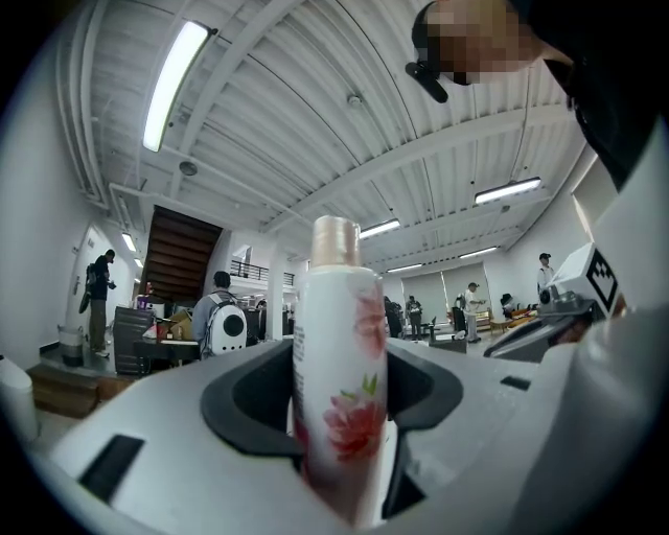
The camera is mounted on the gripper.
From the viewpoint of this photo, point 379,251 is 14.3ft away.
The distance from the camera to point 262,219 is 8.5ft.
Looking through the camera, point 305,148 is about 4.7ft away.
